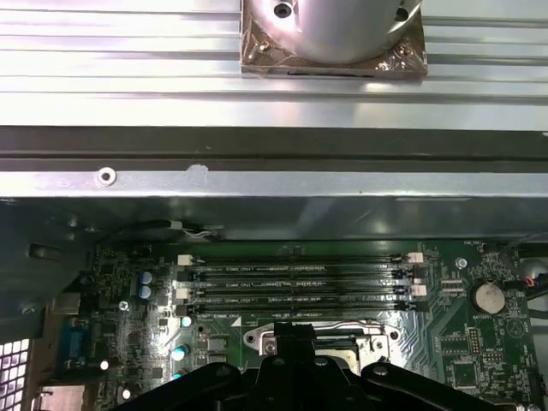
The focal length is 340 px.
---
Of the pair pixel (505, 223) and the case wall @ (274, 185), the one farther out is pixel (505, 223).
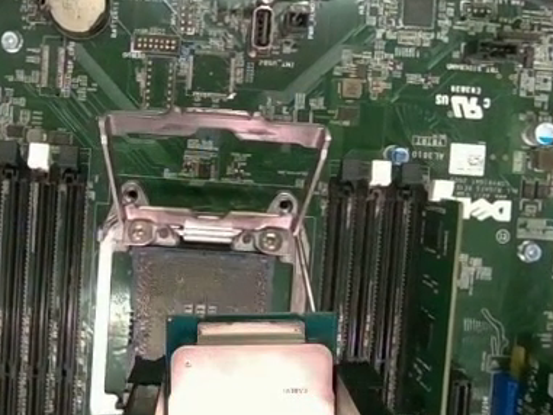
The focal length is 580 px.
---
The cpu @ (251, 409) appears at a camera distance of 14.7 centimetres.
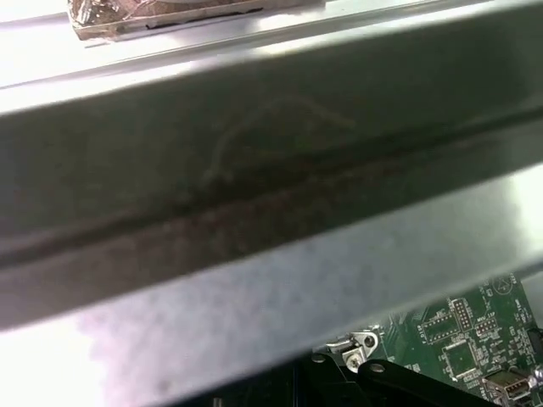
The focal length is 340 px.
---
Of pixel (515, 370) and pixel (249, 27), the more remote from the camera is pixel (249, 27).
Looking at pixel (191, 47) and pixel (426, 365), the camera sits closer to pixel (426, 365).
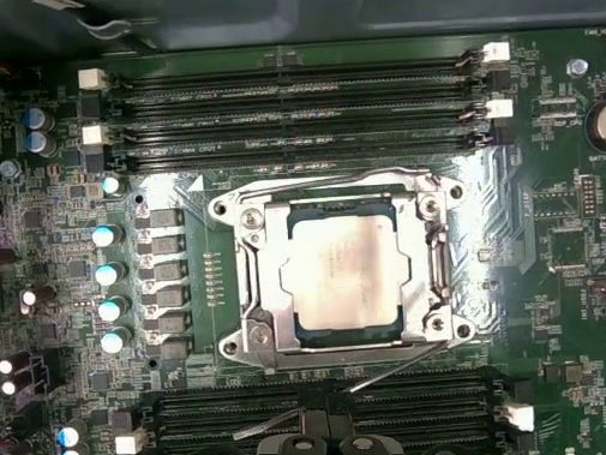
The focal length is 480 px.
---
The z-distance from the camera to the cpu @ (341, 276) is 18.5 centimetres.
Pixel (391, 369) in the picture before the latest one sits 12.5 centimetres from the camera.
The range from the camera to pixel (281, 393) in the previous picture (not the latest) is 10.9 centimetres.
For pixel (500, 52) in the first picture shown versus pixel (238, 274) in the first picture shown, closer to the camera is pixel (238, 274) in the first picture shown.
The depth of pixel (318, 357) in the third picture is 13.5 centimetres.
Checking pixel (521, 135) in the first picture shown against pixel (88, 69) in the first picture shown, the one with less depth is pixel (521, 135) in the first picture shown.
